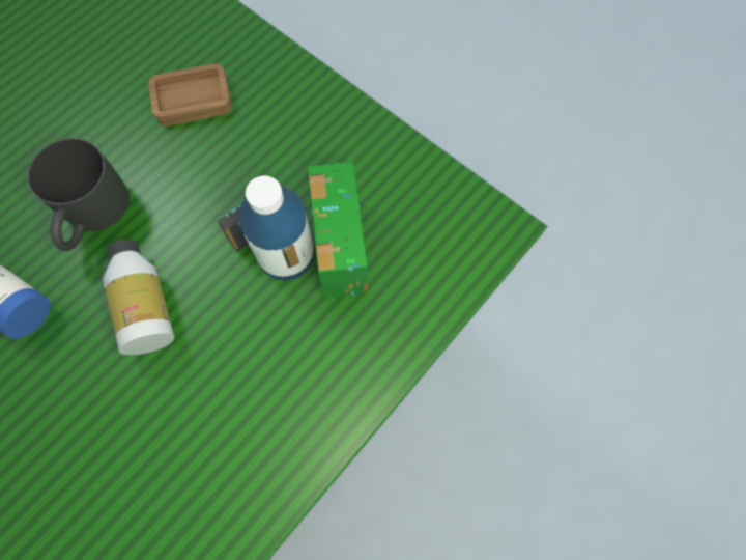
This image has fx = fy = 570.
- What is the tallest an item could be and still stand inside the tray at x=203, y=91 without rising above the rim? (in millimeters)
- 10 mm
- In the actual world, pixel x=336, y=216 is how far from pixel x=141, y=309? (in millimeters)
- 208 mm
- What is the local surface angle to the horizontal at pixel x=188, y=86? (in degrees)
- 0 degrees
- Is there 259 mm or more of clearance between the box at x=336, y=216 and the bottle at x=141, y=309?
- nope
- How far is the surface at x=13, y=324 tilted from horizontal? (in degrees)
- 90 degrees
